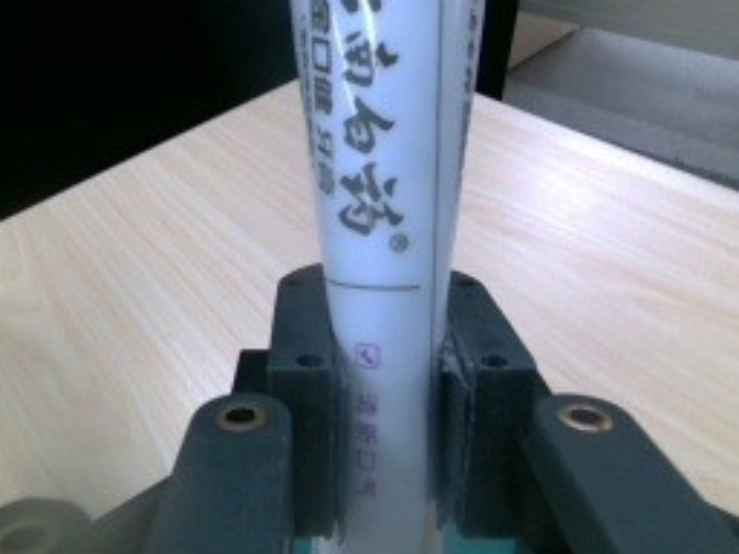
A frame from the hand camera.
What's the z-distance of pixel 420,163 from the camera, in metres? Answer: 0.069
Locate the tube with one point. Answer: 379,194
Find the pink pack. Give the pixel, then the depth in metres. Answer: not in this picture
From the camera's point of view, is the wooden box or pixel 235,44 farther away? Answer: not in the image
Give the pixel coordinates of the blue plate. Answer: not visible
